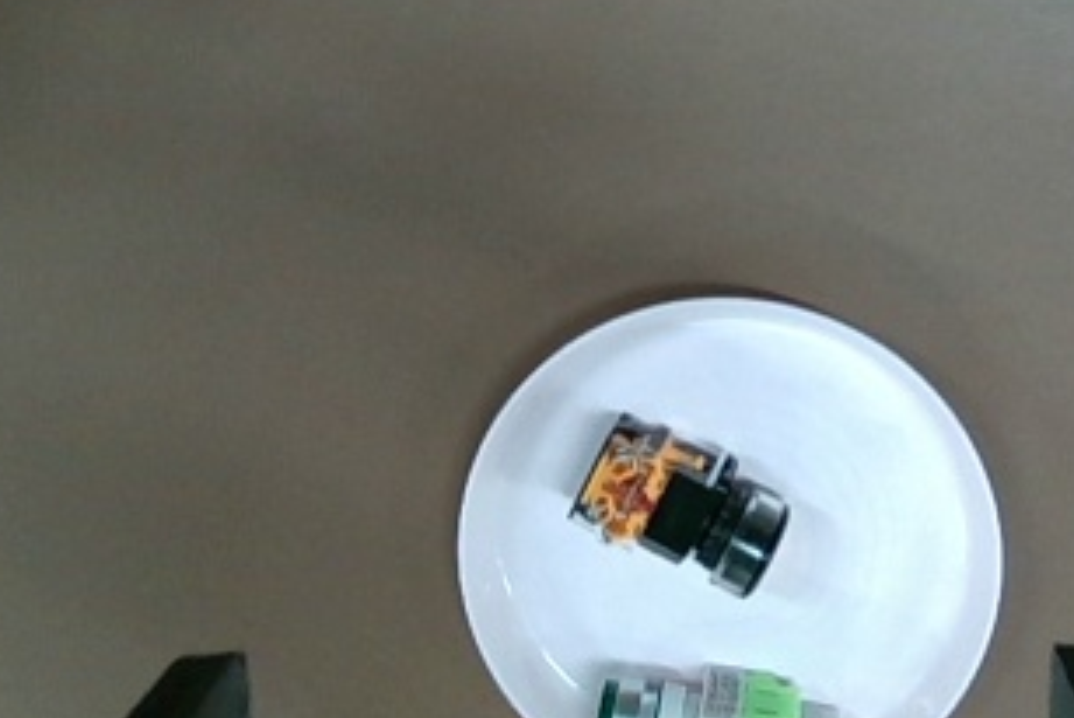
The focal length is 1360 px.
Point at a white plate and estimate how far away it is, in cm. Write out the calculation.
Position in the image: (876, 597)
Opposite edges: (460, 555), (998, 555)
Size in the image = 998 - 460 = 538 px
Physical size ~ 18.4 cm
Distance from the camera = focal length * physical size / size in the image = 1360 * 18.4 / 538 = 46.5 cm
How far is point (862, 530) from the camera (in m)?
0.463
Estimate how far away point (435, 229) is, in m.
0.462
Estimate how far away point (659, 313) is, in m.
0.445
